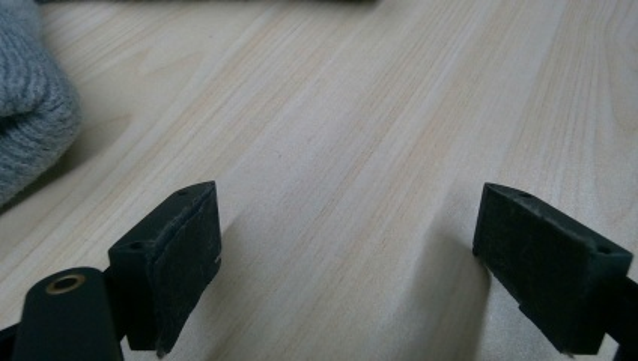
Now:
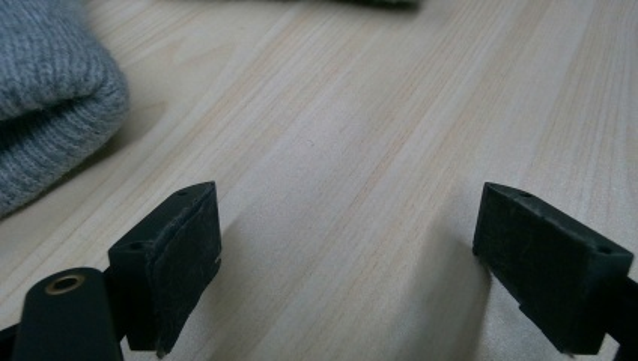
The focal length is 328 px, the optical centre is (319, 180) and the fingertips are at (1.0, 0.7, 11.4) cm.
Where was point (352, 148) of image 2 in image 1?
[320, 158]
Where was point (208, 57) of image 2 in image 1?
[175, 67]
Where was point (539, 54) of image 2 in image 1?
[509, 58]
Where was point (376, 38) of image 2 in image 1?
[347, 44]
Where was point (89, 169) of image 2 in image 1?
[45, 187]
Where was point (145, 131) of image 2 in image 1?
[106, 145]
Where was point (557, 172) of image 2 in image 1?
[526, 178]
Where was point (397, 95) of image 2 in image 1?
[367, 102]
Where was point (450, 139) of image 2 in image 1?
[419, 147]
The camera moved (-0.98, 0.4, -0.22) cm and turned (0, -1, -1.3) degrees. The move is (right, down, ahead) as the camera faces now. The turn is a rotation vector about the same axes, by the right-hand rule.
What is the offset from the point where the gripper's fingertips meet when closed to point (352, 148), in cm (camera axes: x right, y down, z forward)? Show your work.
In image 1: (320, 158)
Lens distortion: small
Without the rotation = (320, 158) rotated by (0, 1, 1.3) degrees = (326, 158)
Shift in x = 326 - 352 = -26 px
Pixels from centre = 326 - 319 = 7 px
Depth = (focal length * move right - pixels from centre * move ahead) / shift = (328 * (-0.98) - 7 * (-0.22)) / (-26) = (-321.44 - (-1.54)) / (-26) = -319.9 / (-26) = 12.3 cm
Right of the camera = (x - centre x) * depth / focal length = (352 - 319) * 12.3 / 328 = 1.2 cm
Down from the camera = (y - centre y) * depth / focal length = (148 - 180) * 12.3 / 328 = -1.2 cm
Offset = (right, down, depth) - fingertips = (1.2, -1.2, 12.3) - (1.0, 0.7, 11.4) = (0.2, -1.9, 0.9) cm
Would closing now pinch that exact spot? maybe
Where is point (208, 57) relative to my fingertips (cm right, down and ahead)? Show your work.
In image 1: (175, 67)
Lens distortion: small
Without the rotation = (175, 67) rotated by (0, 1, 1.3) degrees = (184, 65)
Shift in x = 184 - 208 = -24 px
Pixels from centre = 184 - 319 = -135 px
Depth = (focal length * move right - pixels from centre * move ahead) / shift = (328 * (-0.98) - (-135) * (-0.22)) / (-24) = (-321.44 - 29.7) / (-24) = -351.14 / (-24) = 14.6 cm
Right of the camera = (x - centre x) * depth / focal length = (208 - 319) * 14.6 / 328 = -4.9 cm
Down from the camera = (y - centre y) * depth / focal length = (57 - 180) * 14.6 / 328 = -5.5 cm
Offset = (right, down, depth) - fingertips = (-4.9, -5.5, 14.6) - (1.0, 0.7, 11.4) = (-5.9, -6.2, 3.2) cm
Would closing now pinch that exact spot? no
